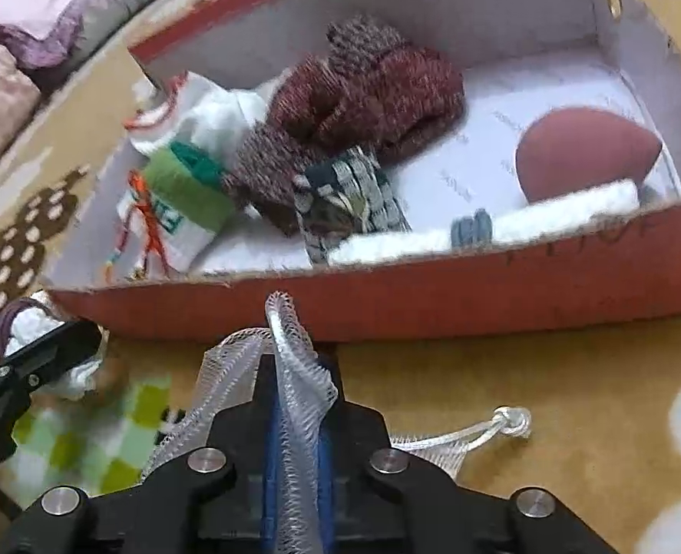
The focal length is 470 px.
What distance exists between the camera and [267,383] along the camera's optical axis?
0.105 metres

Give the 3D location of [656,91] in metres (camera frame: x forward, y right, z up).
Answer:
(0.139, 0.122, 0.067)

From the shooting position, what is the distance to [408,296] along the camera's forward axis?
13.6 centimetres

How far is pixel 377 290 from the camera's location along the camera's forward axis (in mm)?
136

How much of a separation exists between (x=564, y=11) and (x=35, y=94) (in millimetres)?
1033

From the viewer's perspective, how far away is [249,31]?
9.51 inches

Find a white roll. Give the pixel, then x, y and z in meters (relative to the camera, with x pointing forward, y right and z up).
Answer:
(531, 220), at (0.131, 0.057, 0.016)

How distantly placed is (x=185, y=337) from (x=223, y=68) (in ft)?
0.563

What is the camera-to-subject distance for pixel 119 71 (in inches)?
26.44

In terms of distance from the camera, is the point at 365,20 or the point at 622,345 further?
the point at 365,20

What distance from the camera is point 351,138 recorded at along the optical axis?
0.626 ft

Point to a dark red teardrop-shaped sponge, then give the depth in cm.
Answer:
[585,154], 13.5 cm

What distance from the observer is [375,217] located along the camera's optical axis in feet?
0.568

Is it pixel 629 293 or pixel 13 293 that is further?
pixel 13 293

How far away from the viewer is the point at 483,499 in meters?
0.077

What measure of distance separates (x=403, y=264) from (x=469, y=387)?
53 mm

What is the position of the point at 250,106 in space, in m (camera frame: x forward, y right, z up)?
(0.229, -0.046, 0.088)

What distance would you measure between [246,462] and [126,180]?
23.7cm

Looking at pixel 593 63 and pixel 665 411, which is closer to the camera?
pixel 665 411
